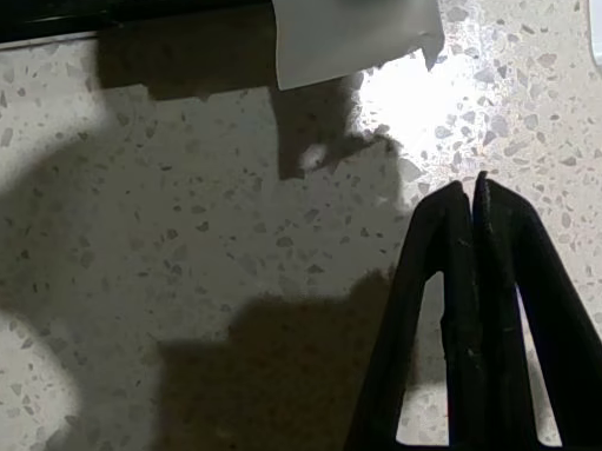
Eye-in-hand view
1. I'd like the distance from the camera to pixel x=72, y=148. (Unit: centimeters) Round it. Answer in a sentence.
Looking through the camera, pixel x=72, y=148 is about 23 cm away.
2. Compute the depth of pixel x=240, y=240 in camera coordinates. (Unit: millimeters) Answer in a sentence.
Pixel x=240, y=240 has a depth from the camera of 232 mm.
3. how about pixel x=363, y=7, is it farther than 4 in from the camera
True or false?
true
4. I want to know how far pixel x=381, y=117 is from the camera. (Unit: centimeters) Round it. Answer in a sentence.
The camera is separated from pixel x=381, y=117 by 22 cm.
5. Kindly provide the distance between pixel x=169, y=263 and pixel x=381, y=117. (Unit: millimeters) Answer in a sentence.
From pixel x=169, y=263 to pixel x=381, y=117 it is 76 mm.
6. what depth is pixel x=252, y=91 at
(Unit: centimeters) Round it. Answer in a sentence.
The camera is separated from pixel x=252, y=91 by 23 cm.
